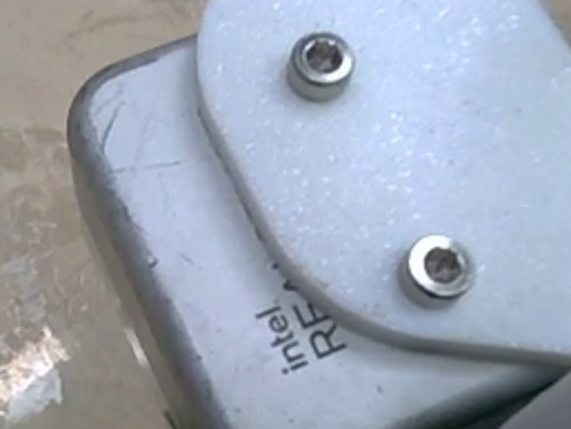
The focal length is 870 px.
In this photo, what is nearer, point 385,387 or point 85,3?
point 385,387

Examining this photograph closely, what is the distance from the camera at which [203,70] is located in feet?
0.24

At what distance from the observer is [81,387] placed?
0.876 ft

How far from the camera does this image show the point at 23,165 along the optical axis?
303 mm

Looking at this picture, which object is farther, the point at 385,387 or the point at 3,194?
the point at 3,194

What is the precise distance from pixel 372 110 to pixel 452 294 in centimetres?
1.7

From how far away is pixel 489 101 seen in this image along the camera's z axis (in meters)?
0.08

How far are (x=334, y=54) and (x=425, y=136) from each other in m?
0.01

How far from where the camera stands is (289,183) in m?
0.07

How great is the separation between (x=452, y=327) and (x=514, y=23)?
0.03m

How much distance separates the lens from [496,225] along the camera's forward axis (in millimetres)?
72

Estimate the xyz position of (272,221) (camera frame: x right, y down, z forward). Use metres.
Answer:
(-0.001, 0.001, 0.070)

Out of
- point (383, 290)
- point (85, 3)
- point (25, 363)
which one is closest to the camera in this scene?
point (383, 290)

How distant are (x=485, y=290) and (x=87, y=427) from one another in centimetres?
21.5

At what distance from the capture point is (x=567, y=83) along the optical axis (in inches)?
3.11

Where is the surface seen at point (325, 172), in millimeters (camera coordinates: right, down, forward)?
(3, -3, 72)

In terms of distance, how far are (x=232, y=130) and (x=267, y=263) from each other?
0.01 meters

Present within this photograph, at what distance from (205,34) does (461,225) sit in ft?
0.09

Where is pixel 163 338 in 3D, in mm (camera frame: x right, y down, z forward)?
(-10, 10, 70)

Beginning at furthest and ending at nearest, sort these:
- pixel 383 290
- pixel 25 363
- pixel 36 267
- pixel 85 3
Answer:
pixel 85 3, pixel 36 267, pixel 25 363, pixel 383 290

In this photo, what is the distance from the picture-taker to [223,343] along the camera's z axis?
69 millimetres

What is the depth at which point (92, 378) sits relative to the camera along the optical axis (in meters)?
0.27
